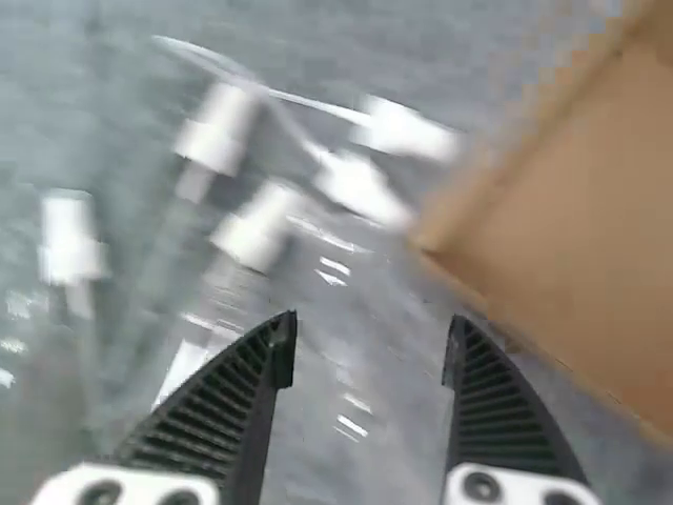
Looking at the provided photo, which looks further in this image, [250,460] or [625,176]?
[625,176]

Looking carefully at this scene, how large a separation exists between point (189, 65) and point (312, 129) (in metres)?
0.073

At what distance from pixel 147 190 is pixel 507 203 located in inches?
7.31

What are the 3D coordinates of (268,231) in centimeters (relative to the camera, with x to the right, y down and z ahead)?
(-3.2, -0.8, 24.2)

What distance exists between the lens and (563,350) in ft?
0.784

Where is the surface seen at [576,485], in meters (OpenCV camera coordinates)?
(0.039, 0.037, 0.075)

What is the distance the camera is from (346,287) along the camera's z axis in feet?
0.787

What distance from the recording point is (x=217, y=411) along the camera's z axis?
0.094 metres

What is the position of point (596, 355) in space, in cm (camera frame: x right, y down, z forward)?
(13.2, 5.3, 23.9)

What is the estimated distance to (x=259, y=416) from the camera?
101mm

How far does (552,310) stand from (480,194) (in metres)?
0.069

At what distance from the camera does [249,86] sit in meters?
0.249

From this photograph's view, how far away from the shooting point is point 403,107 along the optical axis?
246mm

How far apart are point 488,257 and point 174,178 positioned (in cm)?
16.7

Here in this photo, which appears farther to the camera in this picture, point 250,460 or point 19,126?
point 19,126

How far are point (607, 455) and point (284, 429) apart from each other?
0.159 meters

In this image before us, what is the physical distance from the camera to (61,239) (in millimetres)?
245

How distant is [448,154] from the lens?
0.244 m

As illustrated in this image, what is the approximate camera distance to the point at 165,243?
0.815 ft

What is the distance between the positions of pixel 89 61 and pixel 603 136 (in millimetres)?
269
